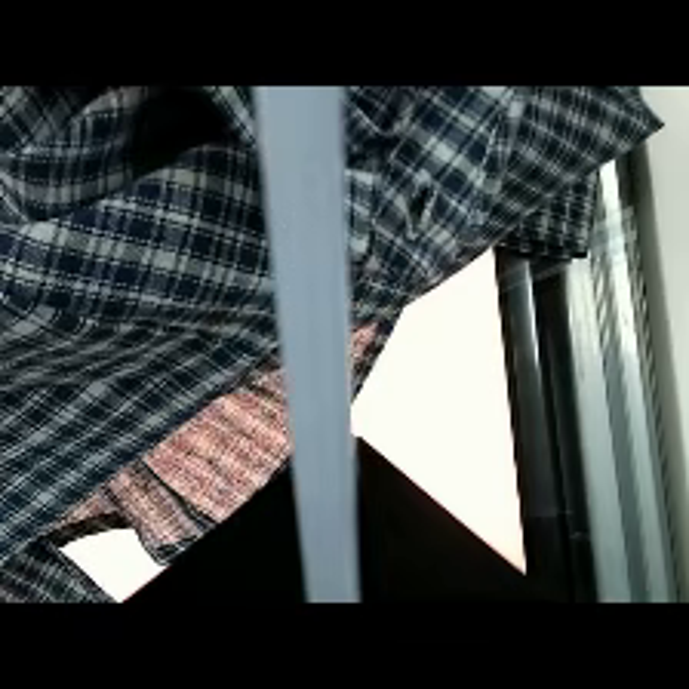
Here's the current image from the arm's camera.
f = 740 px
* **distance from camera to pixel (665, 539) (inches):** 13.4
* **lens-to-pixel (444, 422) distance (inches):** 13.2
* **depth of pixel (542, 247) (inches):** 13.2
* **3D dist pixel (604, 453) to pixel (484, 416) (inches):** 2.3
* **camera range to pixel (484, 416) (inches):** 13.3
